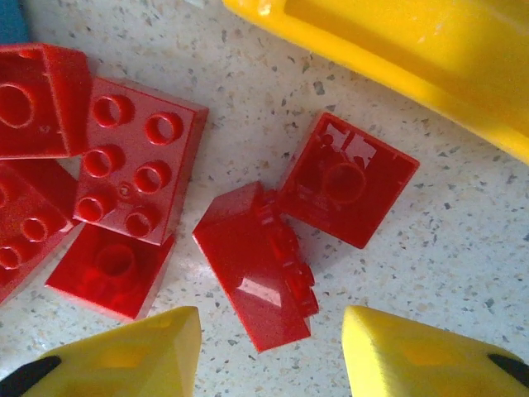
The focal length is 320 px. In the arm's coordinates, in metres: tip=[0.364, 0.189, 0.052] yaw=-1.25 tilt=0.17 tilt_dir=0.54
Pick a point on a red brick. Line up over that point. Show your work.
Red brick: pixel (252, 265)
Where the gripper would land: (271, 304)
Offset right in the picture ≈ -0.005 m
Offset up in the picture ≈ 0.013 m
Picture right, in the arm's axes = (cos(yaw), sin(yaw)) = (cos(-1.25), sin(-1.25)) = (0.315, -0.949)
Picture up, in the arm's axes = (-sin(yaw), cos(yaw)) = (0.949, 0.315)
Move = offset right * picture right + offset up * picture up = -0.005 * (0.315, -0.949) + 0.013 * (0.949, 0.315) = (0.011, 0.009) m
Goal = tip + move = (0.364, 0.189) + (0.011, 0.009) = (0.375, 0.198) m
Length of the move = sqrt(0.011^2 + 0.009^2) = 0.014 m
Already lined up (within 0.02 m)? 0.014 < 0.02, so yes
